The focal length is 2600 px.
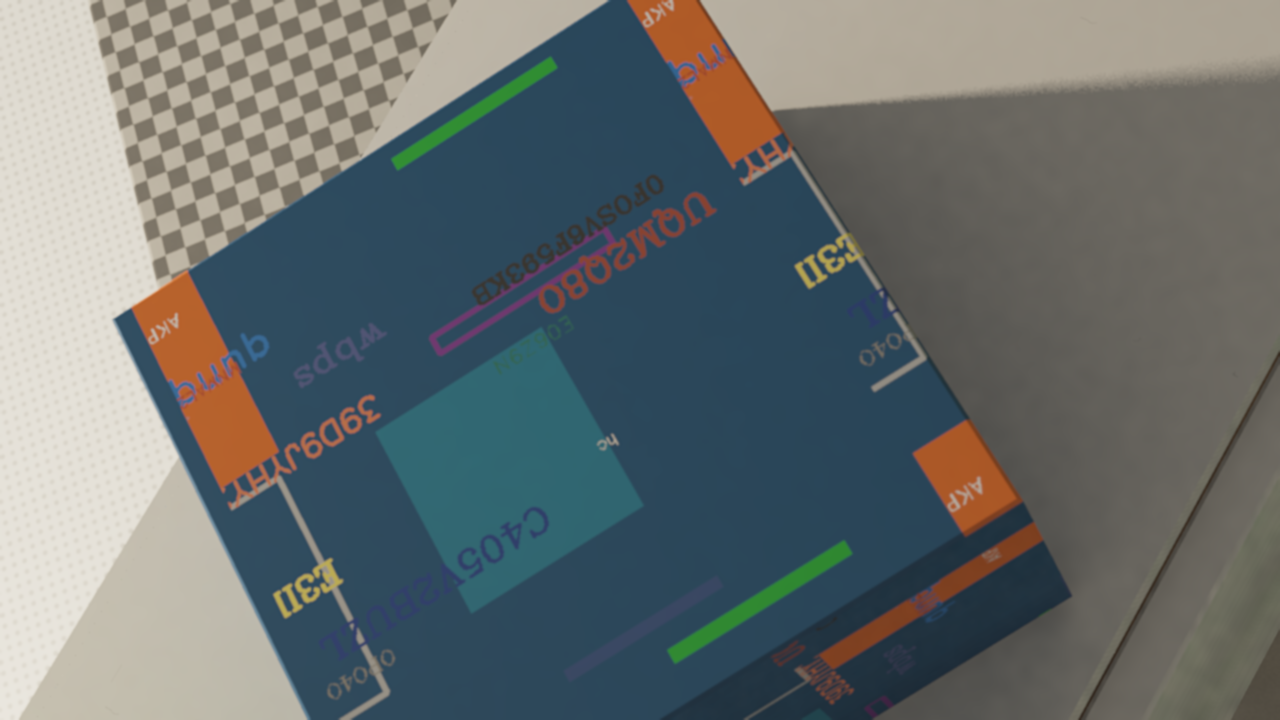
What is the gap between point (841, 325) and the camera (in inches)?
19.11

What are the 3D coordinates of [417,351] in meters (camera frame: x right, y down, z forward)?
(-0.043, -0.002, 0.507)

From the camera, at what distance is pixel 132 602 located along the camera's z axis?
23.45 inches

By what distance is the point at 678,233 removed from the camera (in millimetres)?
500

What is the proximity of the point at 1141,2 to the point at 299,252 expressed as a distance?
0.195 meters

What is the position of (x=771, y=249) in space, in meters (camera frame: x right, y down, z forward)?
(0.025, -0.021, 0.494)

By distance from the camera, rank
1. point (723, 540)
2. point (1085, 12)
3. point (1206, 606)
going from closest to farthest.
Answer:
point (723, 540) < point (1206, 606) < point (1085, 12)

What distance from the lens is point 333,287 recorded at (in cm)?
51.7

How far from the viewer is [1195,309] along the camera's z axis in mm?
549

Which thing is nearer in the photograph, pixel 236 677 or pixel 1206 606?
pixel 1206 606

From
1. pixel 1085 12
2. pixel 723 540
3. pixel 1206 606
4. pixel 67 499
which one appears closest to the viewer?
pixel 723 540

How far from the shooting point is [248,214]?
121.1 cm

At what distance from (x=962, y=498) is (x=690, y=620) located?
0.054m

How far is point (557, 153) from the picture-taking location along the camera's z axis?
0.513 m

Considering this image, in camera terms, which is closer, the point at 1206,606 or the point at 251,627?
the point at 1206,606

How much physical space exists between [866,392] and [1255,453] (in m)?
0.112

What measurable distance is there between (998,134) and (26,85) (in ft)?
5.269

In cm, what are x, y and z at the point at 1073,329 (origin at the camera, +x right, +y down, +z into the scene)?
(9.2, -0.7, 55.5)

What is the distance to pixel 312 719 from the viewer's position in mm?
490

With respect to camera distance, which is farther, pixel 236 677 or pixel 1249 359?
pixel 236 677

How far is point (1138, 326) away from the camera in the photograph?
1.810 feet

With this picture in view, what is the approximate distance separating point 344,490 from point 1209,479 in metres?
0.194

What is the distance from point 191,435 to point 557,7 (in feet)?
0.509
